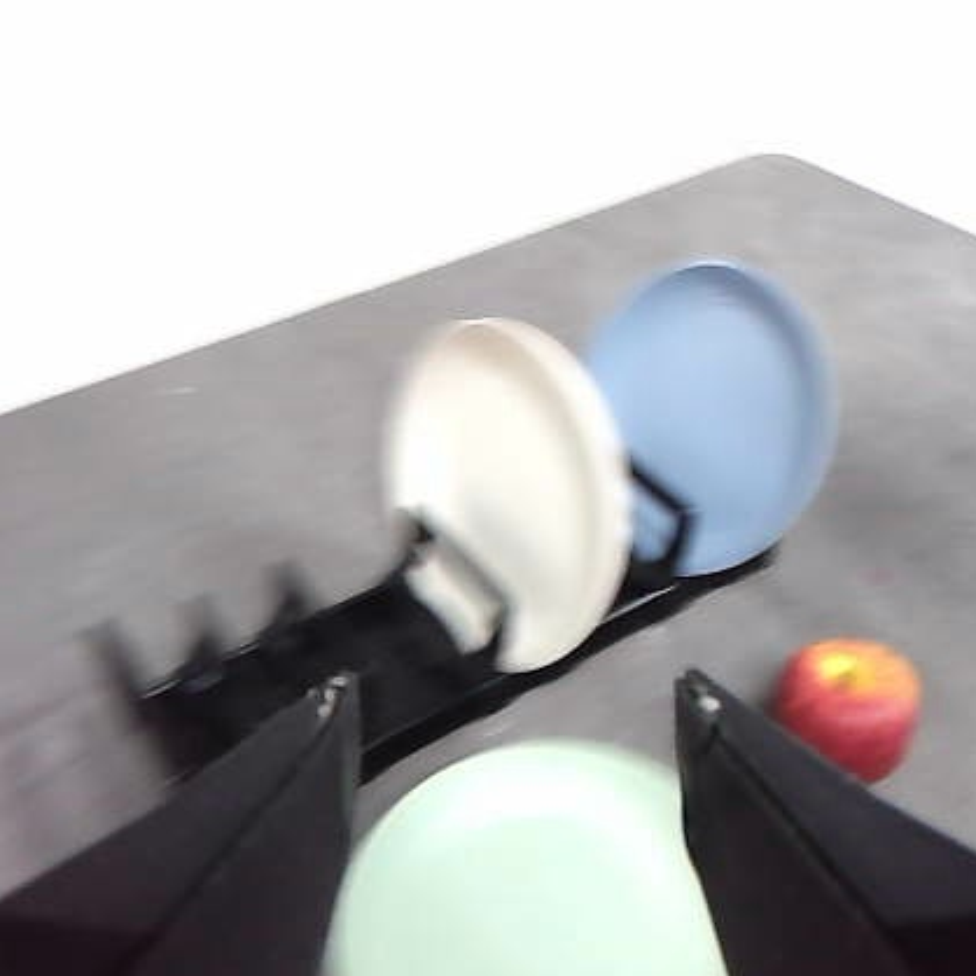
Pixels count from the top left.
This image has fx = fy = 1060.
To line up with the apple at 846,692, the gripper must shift right.
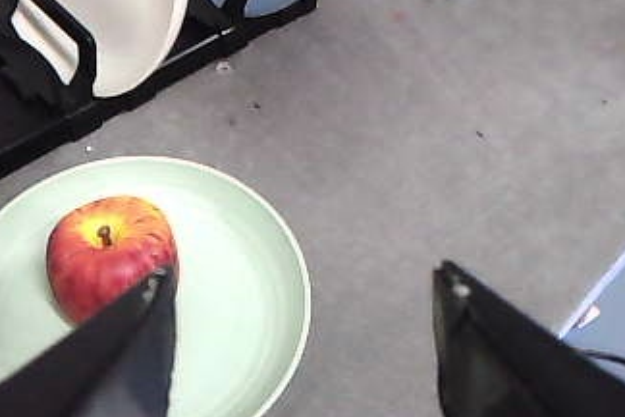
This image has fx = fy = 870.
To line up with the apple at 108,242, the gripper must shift left.
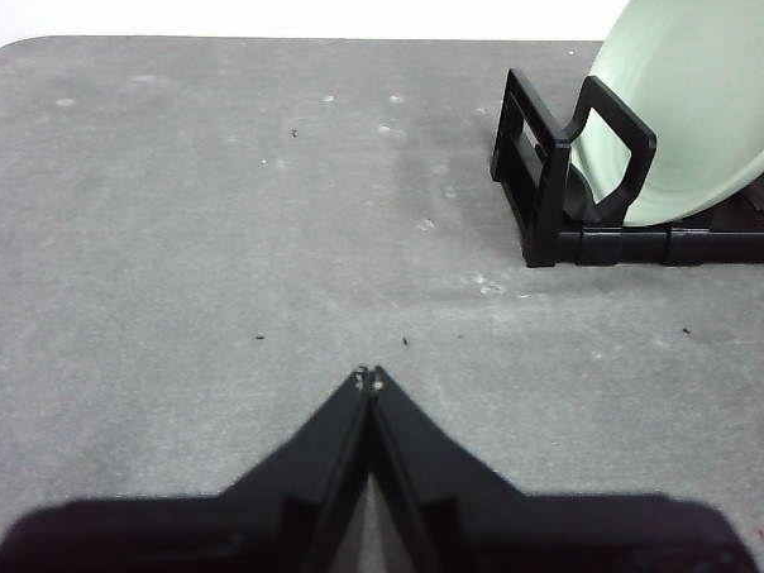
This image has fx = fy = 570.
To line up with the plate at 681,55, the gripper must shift right.
